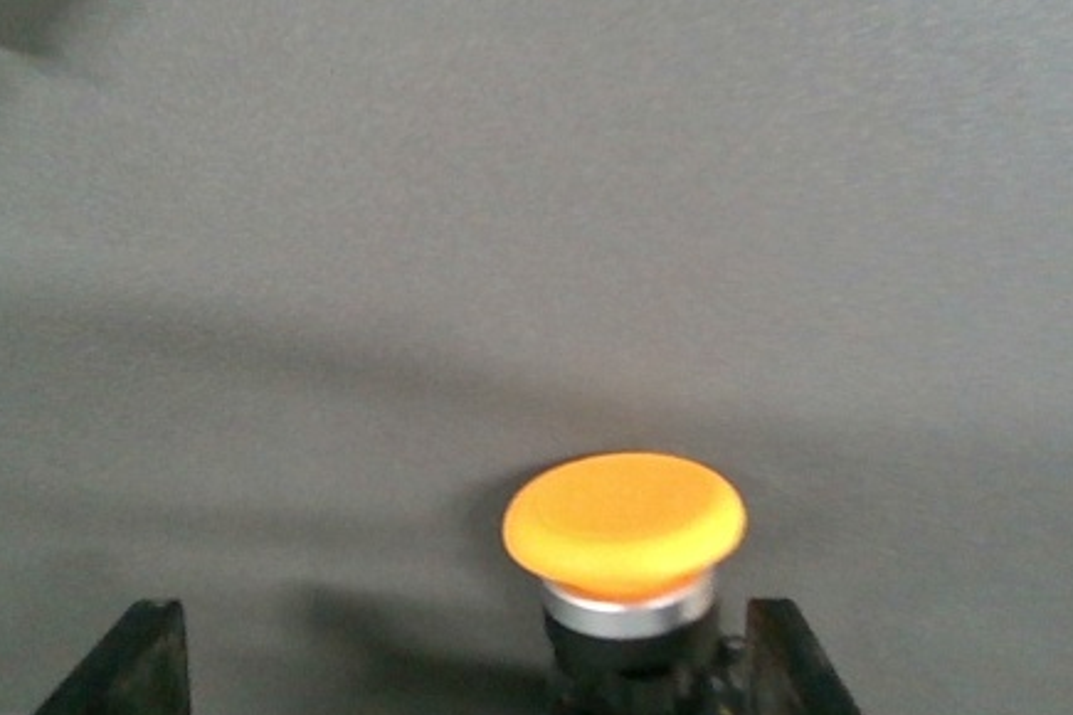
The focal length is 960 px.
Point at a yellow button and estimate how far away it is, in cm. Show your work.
Pixel: (610, 526)
Endpoints: (504, 527), (743, 527)
Apparent size = 743 - 504 = 239 px
Physical size: about 4.0 cm
Depth = focal length * physical size / apparent size = 960 * 4.0 / 239 = 16.1 cm
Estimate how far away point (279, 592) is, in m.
0.181
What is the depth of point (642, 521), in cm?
15.4
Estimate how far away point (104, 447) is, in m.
0.176
